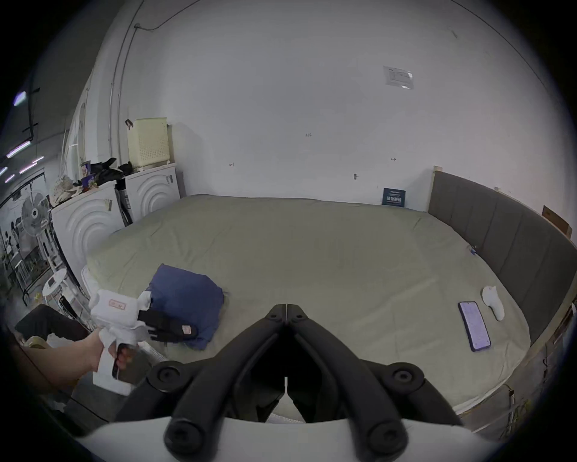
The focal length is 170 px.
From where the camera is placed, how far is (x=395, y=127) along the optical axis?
2.878 ft

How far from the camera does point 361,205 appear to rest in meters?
1.070

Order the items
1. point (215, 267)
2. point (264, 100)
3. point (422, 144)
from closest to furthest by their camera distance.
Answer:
1. point (215, 267)
2. point (422, 144)
3. point (264, 100)

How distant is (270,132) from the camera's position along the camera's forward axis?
112.5 cm

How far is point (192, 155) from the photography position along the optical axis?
136.4 cm

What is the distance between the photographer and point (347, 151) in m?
1.050

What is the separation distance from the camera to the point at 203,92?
3.481ft

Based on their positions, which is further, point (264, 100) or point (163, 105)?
point (163, 105)

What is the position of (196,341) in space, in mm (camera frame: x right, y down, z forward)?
(-183, 219, 261)

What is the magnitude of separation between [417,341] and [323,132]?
1.212 metres

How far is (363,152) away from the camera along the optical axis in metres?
1.022

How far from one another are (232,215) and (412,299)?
0.896 meters

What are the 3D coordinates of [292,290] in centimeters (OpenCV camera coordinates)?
(1.0, 15.1, 41.9)

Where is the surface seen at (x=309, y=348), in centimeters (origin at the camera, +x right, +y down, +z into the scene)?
(0.9, 5.1, 6.4)

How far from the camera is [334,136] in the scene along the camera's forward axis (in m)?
1.029

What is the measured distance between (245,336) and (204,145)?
164.5 cm

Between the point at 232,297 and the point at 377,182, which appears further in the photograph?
the point at 377,182

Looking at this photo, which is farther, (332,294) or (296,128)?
(296,128)

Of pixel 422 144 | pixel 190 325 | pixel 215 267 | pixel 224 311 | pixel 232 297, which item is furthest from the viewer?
pixel 422 144

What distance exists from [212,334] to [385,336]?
1.192 ft

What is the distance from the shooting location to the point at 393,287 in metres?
0.397

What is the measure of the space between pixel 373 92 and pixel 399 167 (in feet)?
1.850

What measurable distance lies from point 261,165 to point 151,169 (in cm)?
95.0
